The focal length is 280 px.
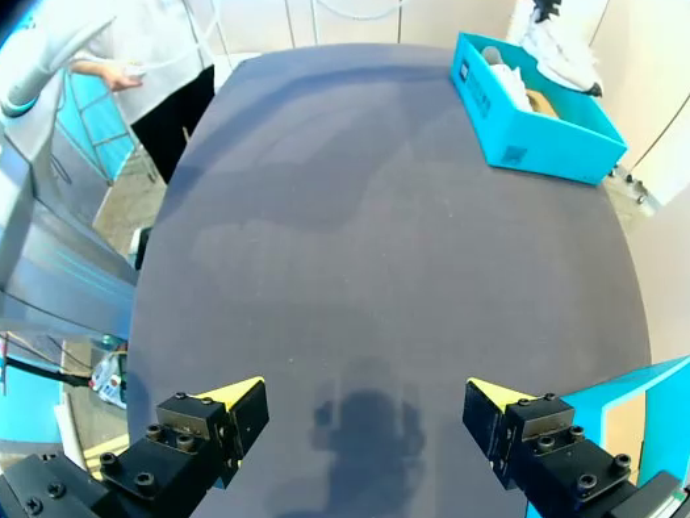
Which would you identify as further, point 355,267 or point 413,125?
point 413,125

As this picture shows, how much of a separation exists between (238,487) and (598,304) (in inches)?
25.02

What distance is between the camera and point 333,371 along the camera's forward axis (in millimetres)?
326

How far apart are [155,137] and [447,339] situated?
101.6 cm

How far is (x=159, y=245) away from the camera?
1.421ft

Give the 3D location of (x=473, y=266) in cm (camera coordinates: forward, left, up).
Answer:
(36.7, -18.4, -0.8)

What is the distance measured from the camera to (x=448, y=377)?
1.012ft

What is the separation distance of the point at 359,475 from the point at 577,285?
44.1 centimetres

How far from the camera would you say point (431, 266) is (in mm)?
372

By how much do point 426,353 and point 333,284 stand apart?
0.502 feet

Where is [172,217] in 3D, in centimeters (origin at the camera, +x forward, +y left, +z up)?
(45.5, 33.1, 8.5)

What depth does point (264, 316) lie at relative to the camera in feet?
1.192

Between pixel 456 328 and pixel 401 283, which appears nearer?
pixel 456 328

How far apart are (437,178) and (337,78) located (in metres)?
0.405

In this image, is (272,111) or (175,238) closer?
(175,238)

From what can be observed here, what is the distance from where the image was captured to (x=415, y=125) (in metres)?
0.496

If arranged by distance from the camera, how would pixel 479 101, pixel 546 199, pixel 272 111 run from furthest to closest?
pixel 272 111, pixel 479 101, pixel 546 199

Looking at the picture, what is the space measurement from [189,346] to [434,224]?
0.411m

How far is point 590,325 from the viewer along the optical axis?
30.7 cm

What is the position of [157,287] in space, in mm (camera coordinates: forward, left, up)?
(398, 327, -41)

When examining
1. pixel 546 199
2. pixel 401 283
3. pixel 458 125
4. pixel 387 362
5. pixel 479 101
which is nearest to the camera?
pixel 387 362

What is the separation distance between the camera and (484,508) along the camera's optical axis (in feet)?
0.725

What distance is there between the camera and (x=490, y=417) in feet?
0.247
